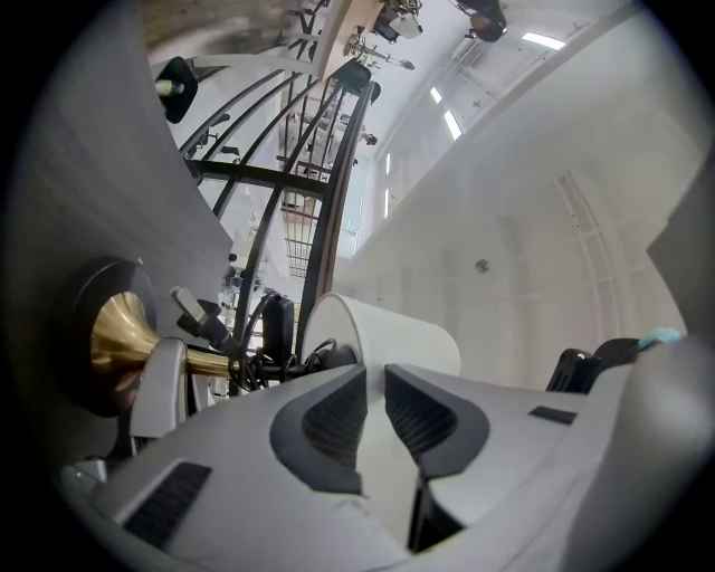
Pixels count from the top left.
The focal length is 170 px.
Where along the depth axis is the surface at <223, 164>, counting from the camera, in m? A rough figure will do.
0.47 meters.
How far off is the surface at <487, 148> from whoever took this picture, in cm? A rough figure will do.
125 centimeters.
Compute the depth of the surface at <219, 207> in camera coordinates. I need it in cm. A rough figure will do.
47 centimeters.
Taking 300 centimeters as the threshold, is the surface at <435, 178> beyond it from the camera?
No.
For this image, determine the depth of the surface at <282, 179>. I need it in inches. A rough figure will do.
21 inches.
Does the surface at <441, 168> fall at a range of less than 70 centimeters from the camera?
No.
